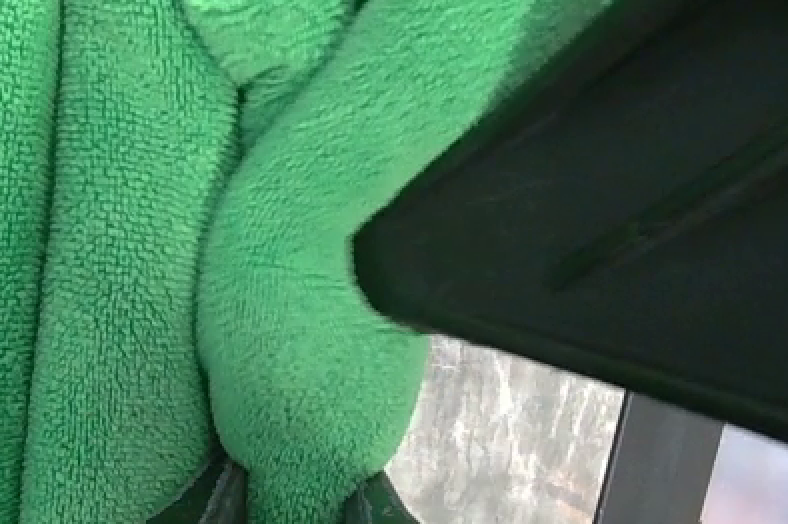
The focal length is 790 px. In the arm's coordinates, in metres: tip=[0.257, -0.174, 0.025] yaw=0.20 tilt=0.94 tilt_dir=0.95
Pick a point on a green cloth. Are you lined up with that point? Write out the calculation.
Green cloth: at (49, 145)
Going straight down, the gripper lands at: (244, 436)
Error right in the image ~ -0.036 m
Error up in the image ~ 0.058 m
Image right, in the arm's axes = (cos(yaw), sin(yaw)) = (cos(0.20), sin(0.20)) = (0.980, 0.199)
Image up, in the arm's axes = (-sin(yaw), cos(yaw)) = (-0.199, 0.980)
Move = error right * image right + error up * image up = -0.036 * (0.980, 0.199) + 0.058 * (-0.199, 0.980) = (-0.047, 0.050) m
Goal = tip + move = (0.257, -0.174) + (-0.047, 0.050) = (0.210, -0.124) m
Length of the move = sqrt((-0.047)**2 + 0.050**2) = 0.069 m
Lined up (within 0.02 m)? 0.069 >= 0.02, so no
